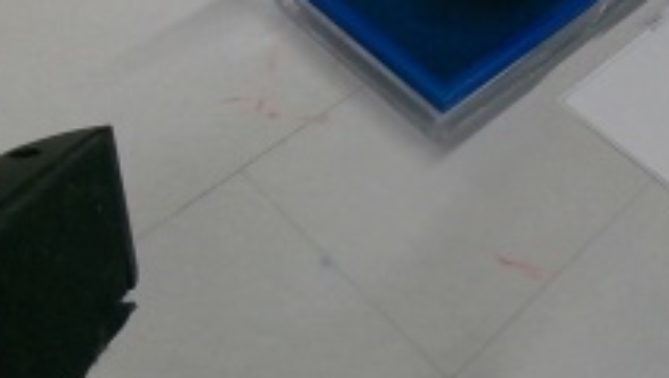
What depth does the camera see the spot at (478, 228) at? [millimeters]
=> about 207 millimeters
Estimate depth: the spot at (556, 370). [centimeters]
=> about 18.1 centimeters
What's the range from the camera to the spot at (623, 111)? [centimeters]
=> about 22.9 centimeters
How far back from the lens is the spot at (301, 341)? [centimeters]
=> about 19.0 centimeters
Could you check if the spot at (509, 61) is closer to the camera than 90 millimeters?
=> no
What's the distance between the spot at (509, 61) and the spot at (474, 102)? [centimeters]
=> about 1.8 centimeters
